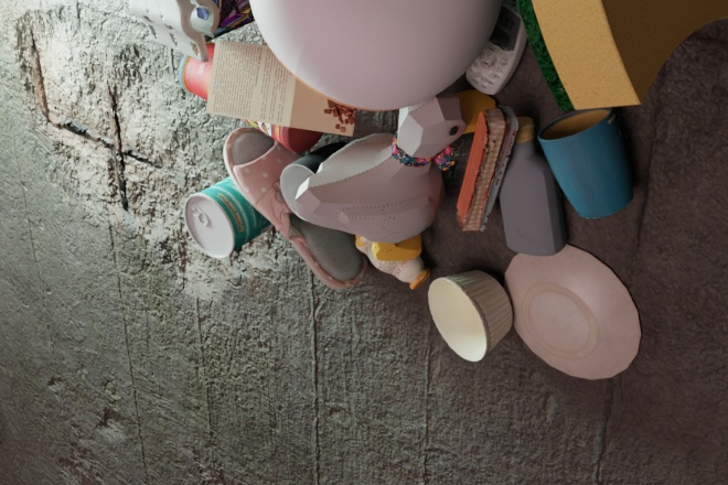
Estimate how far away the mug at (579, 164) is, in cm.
110.6
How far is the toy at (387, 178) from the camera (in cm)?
122.2
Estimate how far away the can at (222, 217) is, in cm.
145.6
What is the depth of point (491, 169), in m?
1.145
